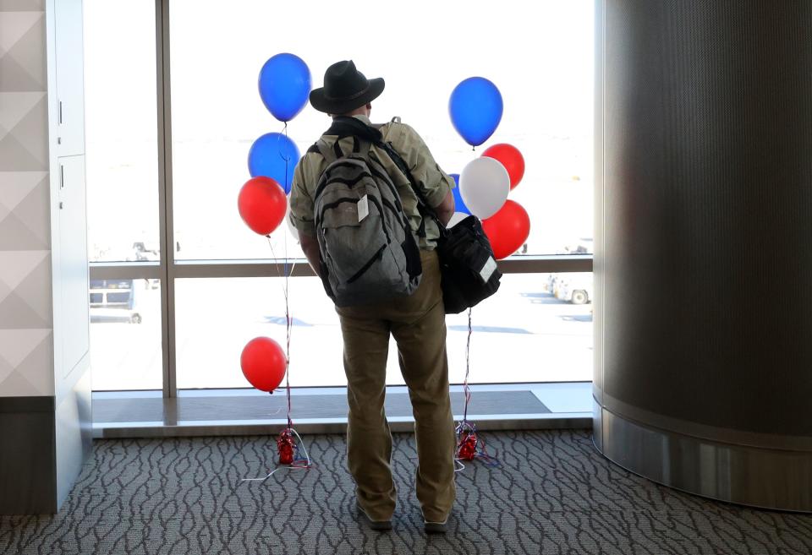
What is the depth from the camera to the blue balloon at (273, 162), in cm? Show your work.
Edges: (250, 147), (295, 169)
True span parallel to the image plane: about 21.7 cm
Apparent span = sqrt((295 - 250)^2 + (169 - 147)^2) = 50 px
Focal length: about 860 px
Depth = focal length * true span / apparent span = 860 * 21.7 / 50 = 373.2 cm
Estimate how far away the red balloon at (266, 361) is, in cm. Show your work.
Edges: (263, 336), (263, 391)
True span parallel to the image plane: about 24.7 cm
Apparent span = 391 - 336 = 55 px
Depth = focal length * true span / apparent span = 860 * 24.7 / 55 = 386.2 cm
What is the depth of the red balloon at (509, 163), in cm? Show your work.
Edges: (489, 146), (520, 182)
True span parallel to the image plane: about 21.2 cm
Apparent span = sqrt((520 - 489)^2 + (182 - 146)^2) = 48 px
Depth = focal length * true span / apparent span = 860 * 21.2 / 48 = 379.8 cm
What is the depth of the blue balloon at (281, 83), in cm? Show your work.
Edges: (284, 52), (284, 122)
True span parallel to the image plane: about 29.5 cm
Apparent span = 122 - 52 = 70 px
Depth = focal length * true span / apparent span = 860 * 29.5 / 70 = 362.4 cm
